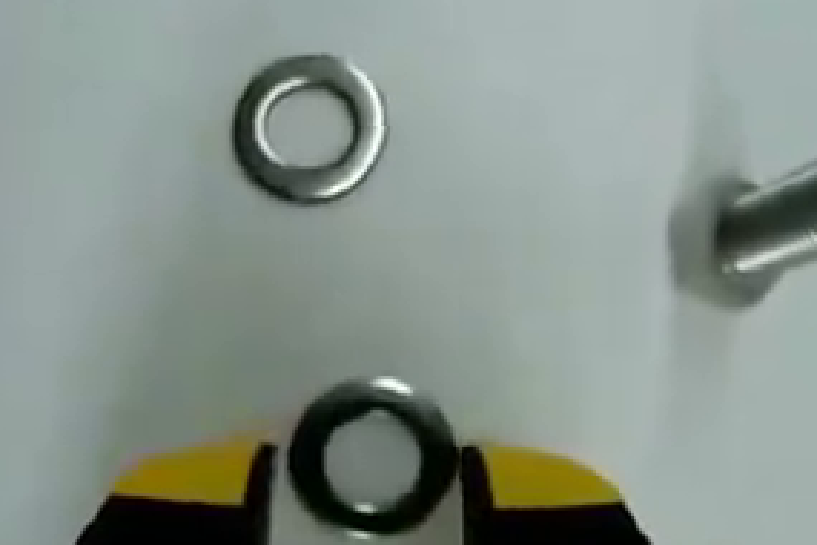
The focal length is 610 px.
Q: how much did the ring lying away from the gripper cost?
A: there's no way to tell its price from the photo.
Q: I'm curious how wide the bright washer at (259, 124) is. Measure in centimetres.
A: 3.6
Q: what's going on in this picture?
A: a gripper with yellow and black jaws has a shiny ring between them, with another ring and part of a cylindrical metal object on a pale surface.
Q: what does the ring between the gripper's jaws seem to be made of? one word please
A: metal
